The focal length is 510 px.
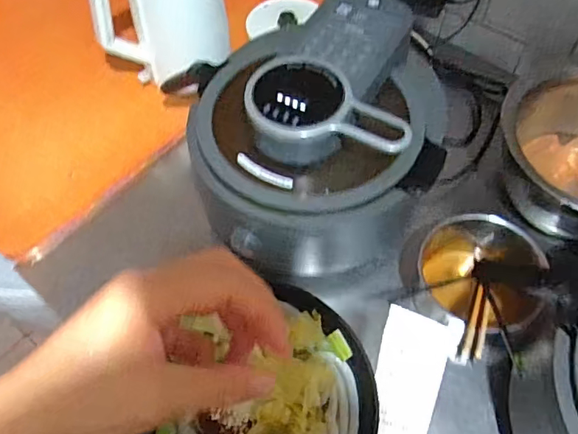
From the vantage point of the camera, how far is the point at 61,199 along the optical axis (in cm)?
77.9

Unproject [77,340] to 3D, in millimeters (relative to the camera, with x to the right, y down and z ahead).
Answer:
(-90, 53, 214)

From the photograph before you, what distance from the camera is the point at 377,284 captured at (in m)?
0.740

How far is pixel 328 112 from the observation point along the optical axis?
56.4 centimetres

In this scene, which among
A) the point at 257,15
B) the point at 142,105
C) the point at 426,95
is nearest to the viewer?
the point at 426,95

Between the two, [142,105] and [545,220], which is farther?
[142,105]

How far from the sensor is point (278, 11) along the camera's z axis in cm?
100.0

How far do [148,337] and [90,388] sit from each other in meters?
0.031

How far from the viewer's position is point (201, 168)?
2.059 feet

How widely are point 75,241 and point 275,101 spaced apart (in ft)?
1.317

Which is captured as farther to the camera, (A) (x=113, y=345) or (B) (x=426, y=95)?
(B) (x=426, y=95)

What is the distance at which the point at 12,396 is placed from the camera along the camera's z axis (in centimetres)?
20.8

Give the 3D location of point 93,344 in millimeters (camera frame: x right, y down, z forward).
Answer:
(-83, 54, 214)

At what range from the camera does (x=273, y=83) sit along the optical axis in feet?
1.915

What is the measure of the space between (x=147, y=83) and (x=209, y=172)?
359mm

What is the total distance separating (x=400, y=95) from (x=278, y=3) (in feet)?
1.566

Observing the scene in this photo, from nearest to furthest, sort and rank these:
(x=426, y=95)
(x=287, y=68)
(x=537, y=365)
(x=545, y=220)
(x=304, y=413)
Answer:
(x=304, y=413) < (x=537, y=365) < (x=287, y=68) < (x=426, y=95) < (x=545, y=220)

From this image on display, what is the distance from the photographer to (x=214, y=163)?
617 millimetres

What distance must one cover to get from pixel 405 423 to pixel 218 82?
0.470 metres

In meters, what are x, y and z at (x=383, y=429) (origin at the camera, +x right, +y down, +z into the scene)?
(0.069, 0.155, 0.373)

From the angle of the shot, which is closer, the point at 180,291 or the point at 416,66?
the point at 180,291

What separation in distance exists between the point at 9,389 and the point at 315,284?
1.882ft

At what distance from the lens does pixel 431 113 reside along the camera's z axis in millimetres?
643
